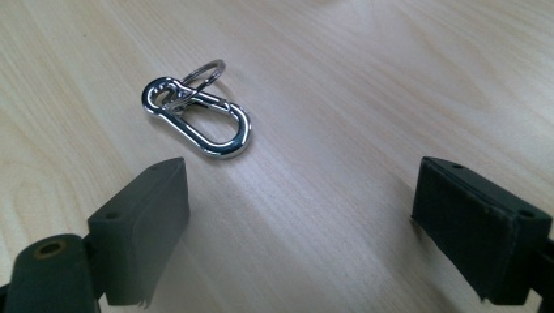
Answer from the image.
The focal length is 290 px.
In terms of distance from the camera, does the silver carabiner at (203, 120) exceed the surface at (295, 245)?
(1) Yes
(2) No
1
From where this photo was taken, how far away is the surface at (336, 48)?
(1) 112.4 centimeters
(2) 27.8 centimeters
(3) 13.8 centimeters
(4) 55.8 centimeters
3
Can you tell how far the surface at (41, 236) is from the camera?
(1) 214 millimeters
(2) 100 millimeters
2
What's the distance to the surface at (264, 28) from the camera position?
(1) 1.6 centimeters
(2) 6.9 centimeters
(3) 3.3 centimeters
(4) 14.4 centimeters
4
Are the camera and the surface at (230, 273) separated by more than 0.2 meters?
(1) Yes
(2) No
2
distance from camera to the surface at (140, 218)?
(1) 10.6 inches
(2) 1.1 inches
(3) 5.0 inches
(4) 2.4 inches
4
